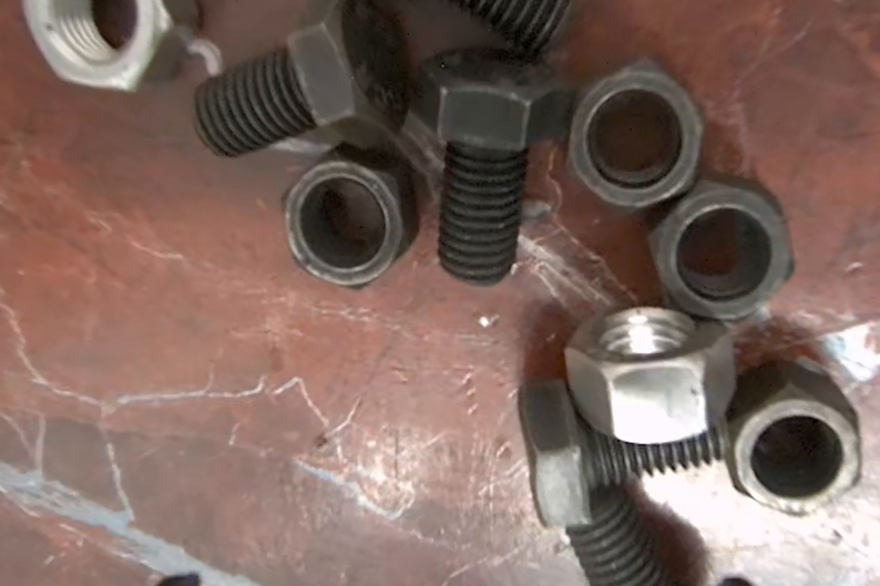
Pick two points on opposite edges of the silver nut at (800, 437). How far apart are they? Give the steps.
Physical size ≈ 2.0 cm
Edge pixels: (729, 437), (858, 437)
Size in the image = 858 − 729 = 129 px
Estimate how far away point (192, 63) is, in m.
0.135
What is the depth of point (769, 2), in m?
0.120
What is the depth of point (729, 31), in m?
0.122
